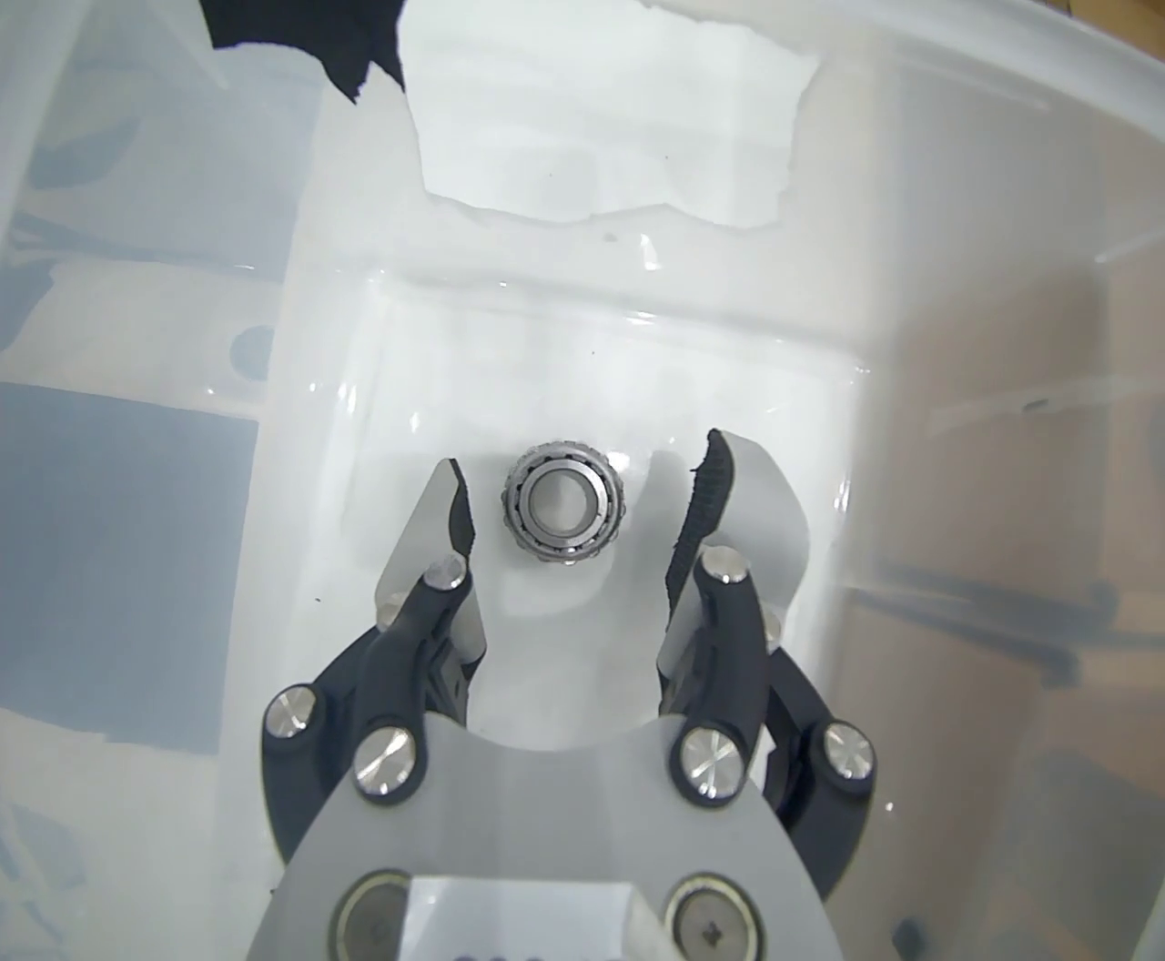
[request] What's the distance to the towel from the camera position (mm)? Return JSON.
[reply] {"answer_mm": null}
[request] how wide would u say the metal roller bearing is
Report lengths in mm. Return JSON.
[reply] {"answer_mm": 35}
